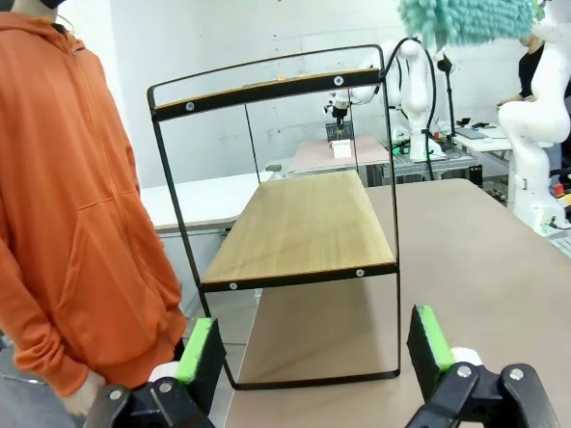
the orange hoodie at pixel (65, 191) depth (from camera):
44.3 centimeters.
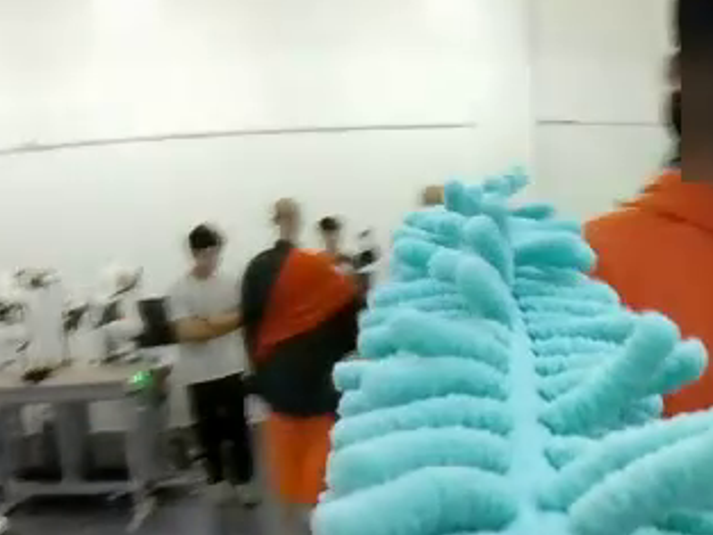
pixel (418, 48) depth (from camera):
563.6 centimeters.
